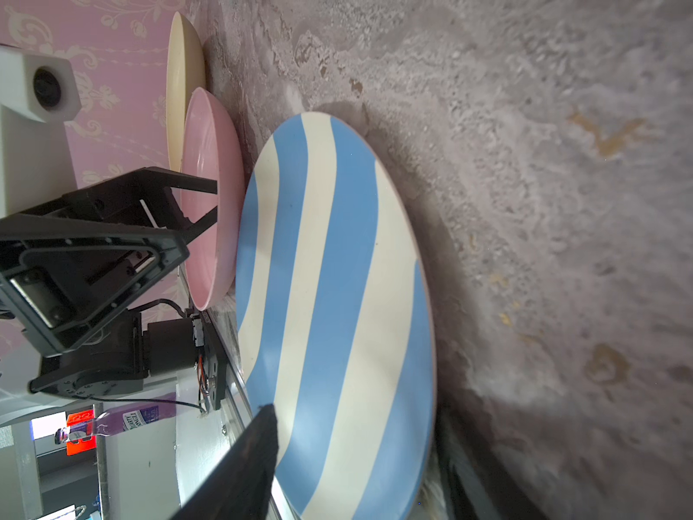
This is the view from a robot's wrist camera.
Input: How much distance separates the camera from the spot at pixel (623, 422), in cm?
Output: 6.2
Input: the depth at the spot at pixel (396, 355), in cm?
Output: 10.6
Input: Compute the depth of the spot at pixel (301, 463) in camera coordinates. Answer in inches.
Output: 6.6
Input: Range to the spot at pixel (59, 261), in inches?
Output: 6.0
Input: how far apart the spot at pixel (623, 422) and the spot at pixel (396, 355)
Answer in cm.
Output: 6.1
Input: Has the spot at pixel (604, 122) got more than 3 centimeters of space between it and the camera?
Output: yes
